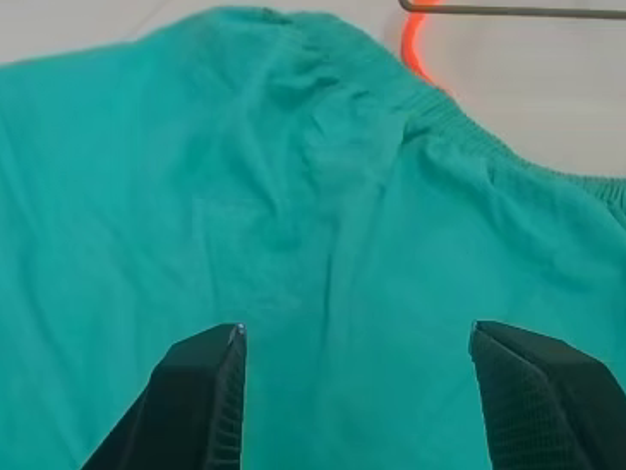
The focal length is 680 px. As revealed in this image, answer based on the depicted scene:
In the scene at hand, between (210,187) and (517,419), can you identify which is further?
(210,187)

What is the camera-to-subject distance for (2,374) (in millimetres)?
219

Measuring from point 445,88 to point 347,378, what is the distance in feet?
0.636

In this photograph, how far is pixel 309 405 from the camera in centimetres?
21.1

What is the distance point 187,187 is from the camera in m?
0.280

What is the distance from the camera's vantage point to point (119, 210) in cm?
27.1

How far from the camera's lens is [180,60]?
1.122ft

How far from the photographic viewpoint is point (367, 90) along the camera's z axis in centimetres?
33.0

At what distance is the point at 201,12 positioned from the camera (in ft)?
1.166

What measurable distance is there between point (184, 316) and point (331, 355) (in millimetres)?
53

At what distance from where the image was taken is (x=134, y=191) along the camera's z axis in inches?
10.98

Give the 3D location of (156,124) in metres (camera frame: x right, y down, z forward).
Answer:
(-0.071, -0.050, 0.311)

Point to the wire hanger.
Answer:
(611, 14)

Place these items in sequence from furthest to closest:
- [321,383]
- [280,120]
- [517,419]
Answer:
[280,120], [321,383], [517,419]

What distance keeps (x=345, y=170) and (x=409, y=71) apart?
0.285 feet

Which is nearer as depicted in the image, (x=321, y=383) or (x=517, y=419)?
(x=517, y=419)

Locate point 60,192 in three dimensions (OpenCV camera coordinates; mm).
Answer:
(-105, -17, 280)

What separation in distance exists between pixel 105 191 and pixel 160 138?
0.127ft
